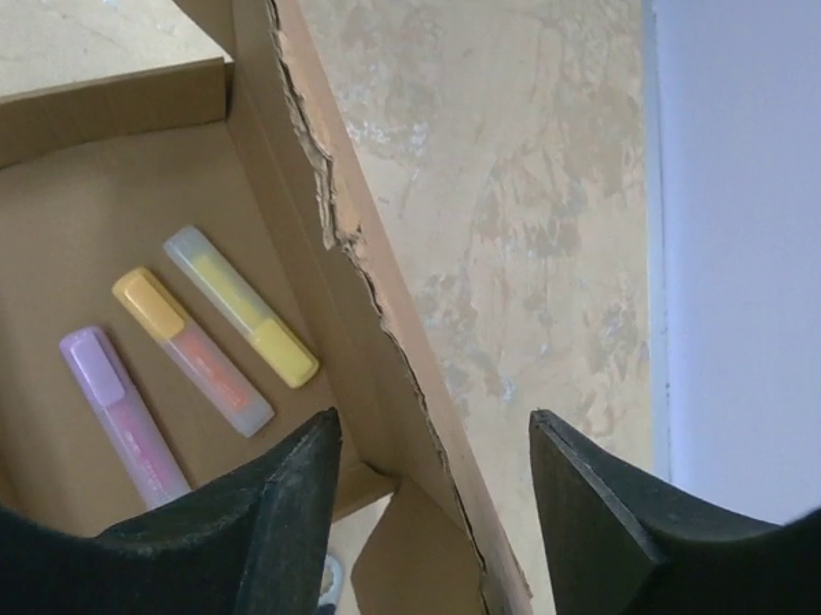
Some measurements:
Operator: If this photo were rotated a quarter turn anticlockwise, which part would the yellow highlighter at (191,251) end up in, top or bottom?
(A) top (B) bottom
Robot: B
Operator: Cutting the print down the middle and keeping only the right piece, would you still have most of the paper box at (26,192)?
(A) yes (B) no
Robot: B
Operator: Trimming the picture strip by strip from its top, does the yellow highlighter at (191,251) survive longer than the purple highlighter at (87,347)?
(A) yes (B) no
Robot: B
